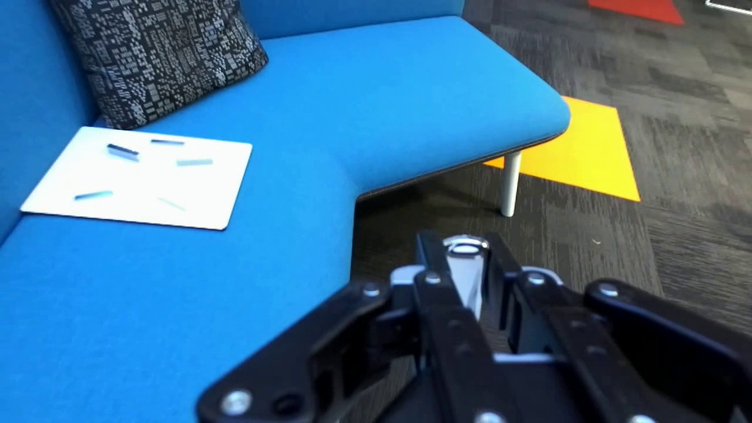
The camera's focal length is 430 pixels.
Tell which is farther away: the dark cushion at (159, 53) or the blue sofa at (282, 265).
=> the dark cushion
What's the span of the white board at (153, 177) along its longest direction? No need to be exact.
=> 29 centimetres
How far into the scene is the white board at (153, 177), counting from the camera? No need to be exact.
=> 69 centimetres
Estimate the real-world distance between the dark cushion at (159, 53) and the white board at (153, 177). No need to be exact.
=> 23 centimetres
